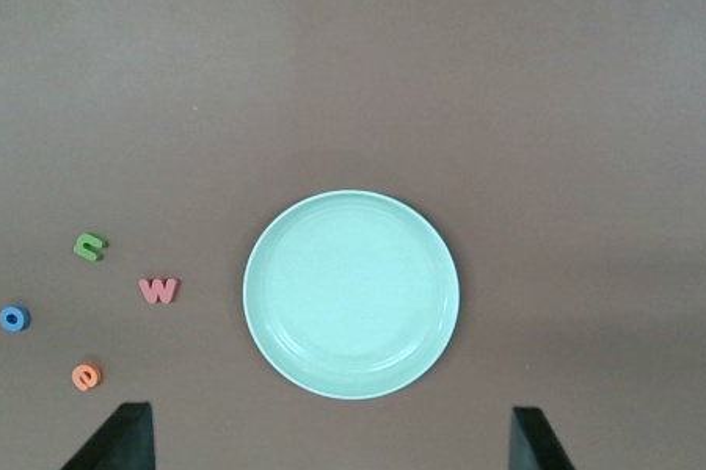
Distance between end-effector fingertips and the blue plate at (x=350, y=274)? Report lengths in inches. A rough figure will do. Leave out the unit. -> 16
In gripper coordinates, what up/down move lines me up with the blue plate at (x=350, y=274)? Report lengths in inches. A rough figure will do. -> down: 2
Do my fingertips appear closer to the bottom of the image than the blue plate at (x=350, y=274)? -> yes
